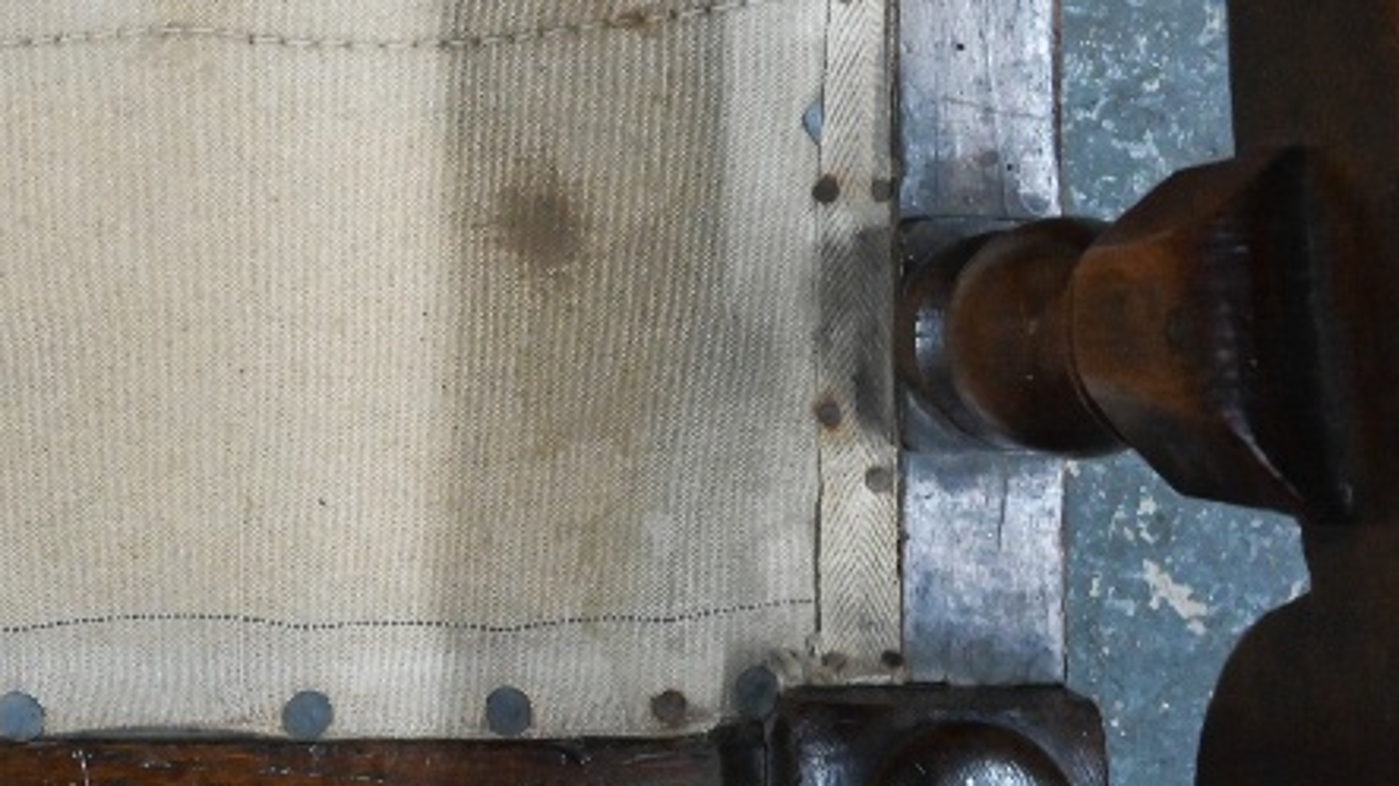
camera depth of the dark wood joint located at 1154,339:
67 cm.
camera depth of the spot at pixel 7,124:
90 cm.
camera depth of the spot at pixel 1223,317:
64 cm.
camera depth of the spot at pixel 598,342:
89 cm.
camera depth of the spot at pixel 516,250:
89 cm.
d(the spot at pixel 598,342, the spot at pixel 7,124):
21 cm.
